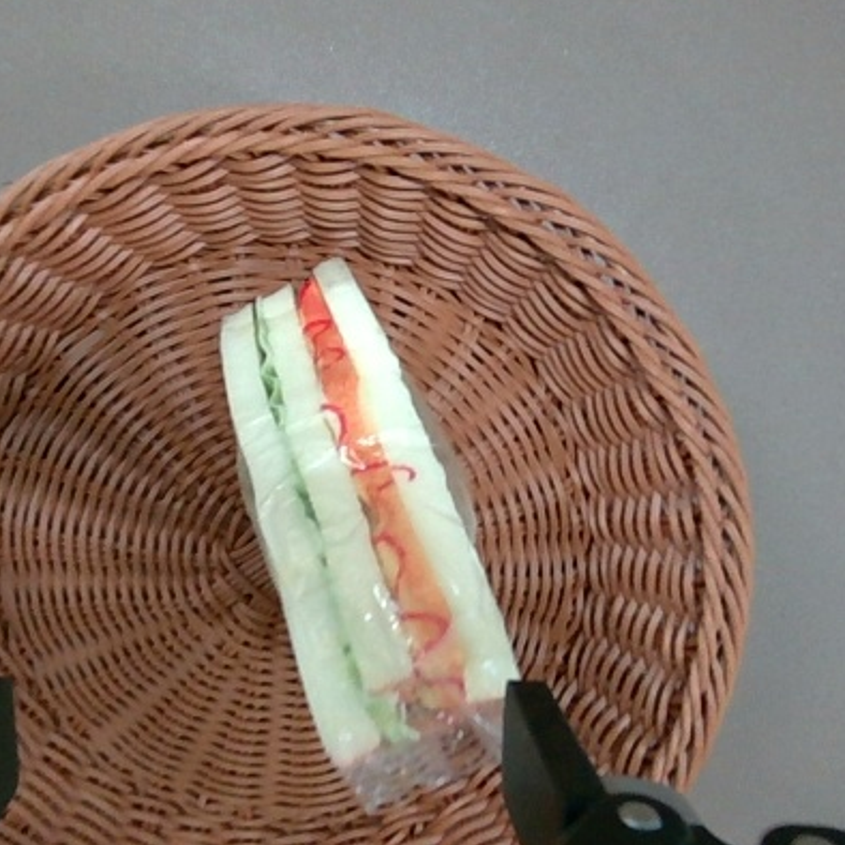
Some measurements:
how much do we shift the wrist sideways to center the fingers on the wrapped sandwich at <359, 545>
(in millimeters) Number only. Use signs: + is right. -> 20
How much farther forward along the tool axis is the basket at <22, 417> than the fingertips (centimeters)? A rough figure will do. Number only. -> 14
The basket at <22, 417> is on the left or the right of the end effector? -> left
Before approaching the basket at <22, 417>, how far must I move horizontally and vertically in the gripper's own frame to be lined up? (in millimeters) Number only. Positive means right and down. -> -96, -33
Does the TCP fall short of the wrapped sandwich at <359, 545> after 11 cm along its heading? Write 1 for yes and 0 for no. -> 0
